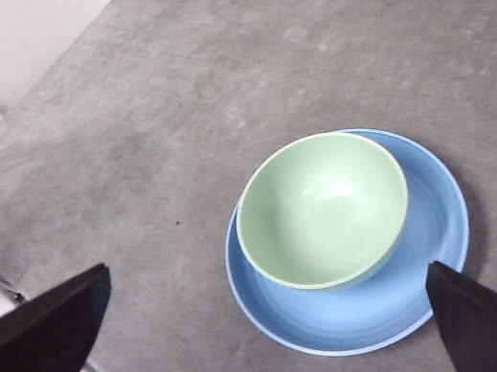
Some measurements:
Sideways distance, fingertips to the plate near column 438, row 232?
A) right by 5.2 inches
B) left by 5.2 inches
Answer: A
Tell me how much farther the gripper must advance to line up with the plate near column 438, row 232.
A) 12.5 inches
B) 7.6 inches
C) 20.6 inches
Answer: B
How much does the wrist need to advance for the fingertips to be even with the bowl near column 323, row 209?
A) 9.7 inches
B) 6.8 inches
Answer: A
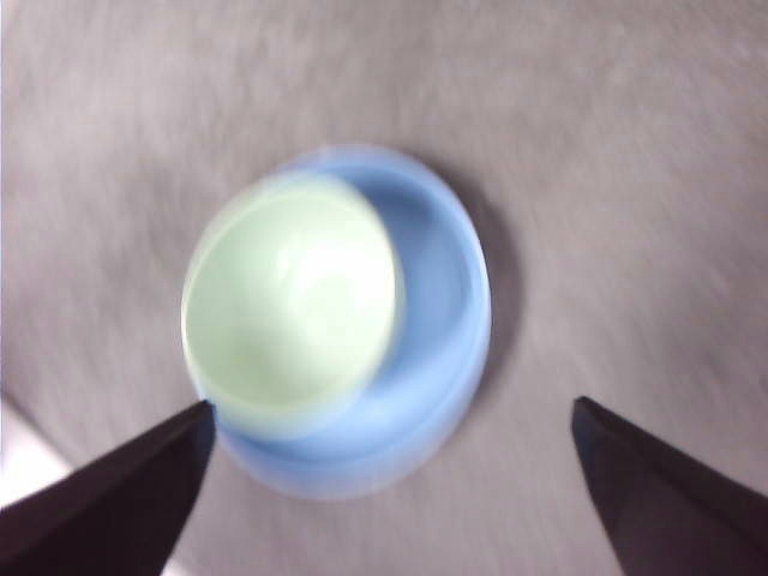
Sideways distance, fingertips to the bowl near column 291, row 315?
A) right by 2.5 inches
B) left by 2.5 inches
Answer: B
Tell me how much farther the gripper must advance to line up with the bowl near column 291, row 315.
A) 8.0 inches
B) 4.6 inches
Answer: A
